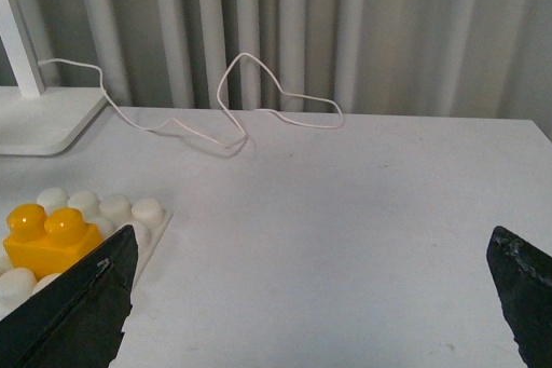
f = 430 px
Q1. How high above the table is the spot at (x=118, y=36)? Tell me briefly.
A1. It's 0.088m up.

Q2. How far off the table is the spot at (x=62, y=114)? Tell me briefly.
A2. It's 0.017m up.

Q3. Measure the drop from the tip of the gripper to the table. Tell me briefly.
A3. I'd estimate 0.198m.

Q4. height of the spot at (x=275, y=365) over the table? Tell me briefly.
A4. It's 0.000m up.

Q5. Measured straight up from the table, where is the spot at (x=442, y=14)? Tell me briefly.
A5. It's 0.126m up.

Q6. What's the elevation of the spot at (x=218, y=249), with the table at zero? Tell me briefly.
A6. It's 0.000m up.

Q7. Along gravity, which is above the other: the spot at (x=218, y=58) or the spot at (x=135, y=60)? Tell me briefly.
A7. It's the spot at (x=218, y=58).

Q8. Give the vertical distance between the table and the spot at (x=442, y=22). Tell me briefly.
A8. It's 0.115m up.

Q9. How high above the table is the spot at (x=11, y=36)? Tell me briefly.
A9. It's 0.107m up.

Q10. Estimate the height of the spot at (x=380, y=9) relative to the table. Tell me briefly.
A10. Its height is 0.131m.

